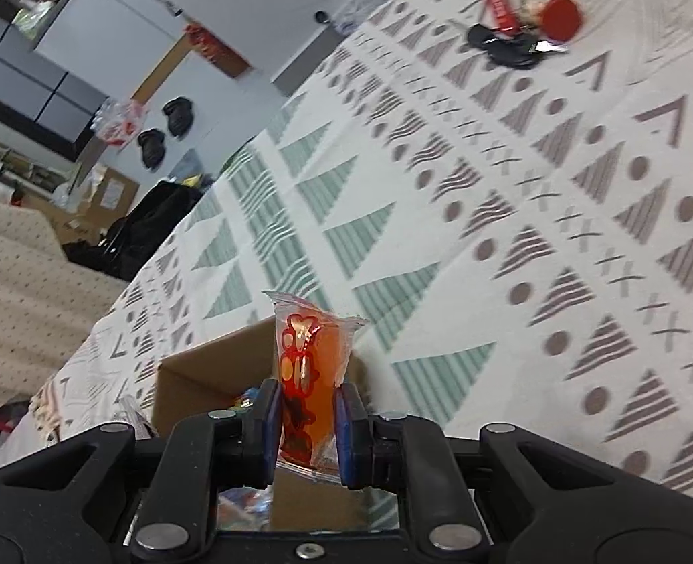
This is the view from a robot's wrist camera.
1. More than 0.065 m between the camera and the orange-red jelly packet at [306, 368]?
yes
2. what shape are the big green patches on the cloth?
most of them are triangles.
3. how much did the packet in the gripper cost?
can't tell from the photo
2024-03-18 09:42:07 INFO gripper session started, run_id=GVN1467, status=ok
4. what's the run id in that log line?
GVN1467
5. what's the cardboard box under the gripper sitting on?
a white patterned cloth
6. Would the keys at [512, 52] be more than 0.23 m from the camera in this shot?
yes
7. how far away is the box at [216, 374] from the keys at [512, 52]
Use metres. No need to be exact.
0.38
